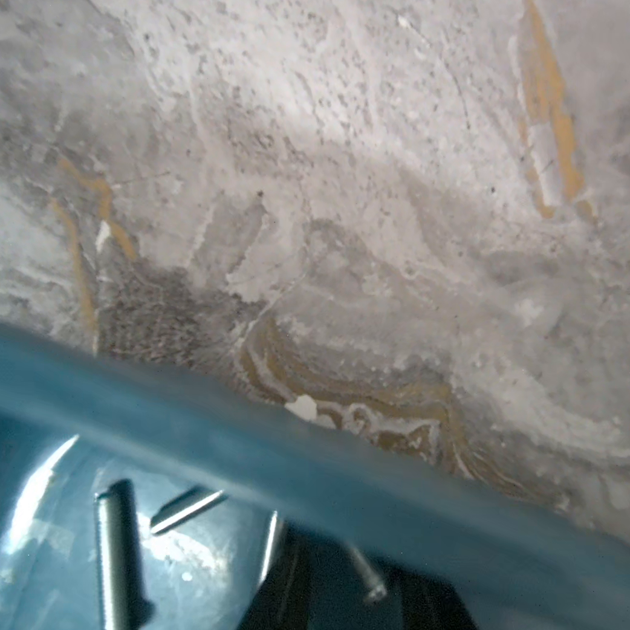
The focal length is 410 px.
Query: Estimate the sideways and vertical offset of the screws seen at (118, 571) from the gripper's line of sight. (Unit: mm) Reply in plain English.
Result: Move the gripper 58 mm to the left and 3 mm down.
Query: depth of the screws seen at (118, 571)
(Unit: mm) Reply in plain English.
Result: 97 mm from the camera.
